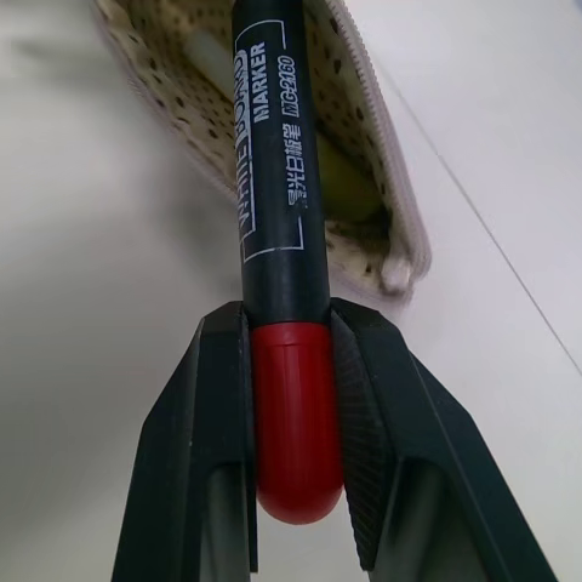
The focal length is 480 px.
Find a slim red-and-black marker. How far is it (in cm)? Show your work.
Pixel: (280, 194)
Endpoints: (242, 263), (325, 258)
Apparent span = sqrt((325 - 242)**2 + (263 - 258)**2) = 83 px
Real span ~ 1.7 cm
Depth = focal length * real span / apparent span = 480 * 1.7 / 83 = 9.8 cm
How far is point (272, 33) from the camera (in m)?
0.108
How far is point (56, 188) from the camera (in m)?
0.177
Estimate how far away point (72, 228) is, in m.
0.173
